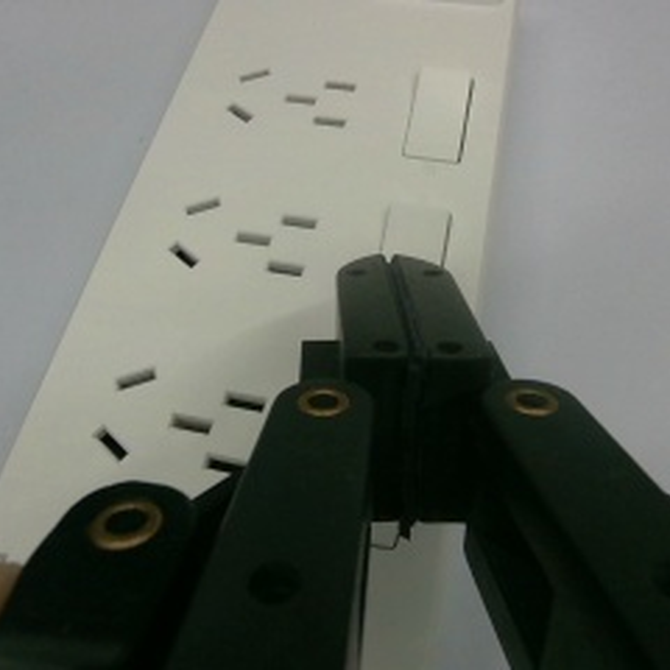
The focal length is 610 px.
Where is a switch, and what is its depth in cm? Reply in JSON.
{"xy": [417, 233], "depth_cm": 13.8}
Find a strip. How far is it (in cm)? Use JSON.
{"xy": [216, 280], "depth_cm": 13.5}
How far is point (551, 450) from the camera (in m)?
0.069
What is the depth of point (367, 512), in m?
0.065
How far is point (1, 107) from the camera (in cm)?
20.0
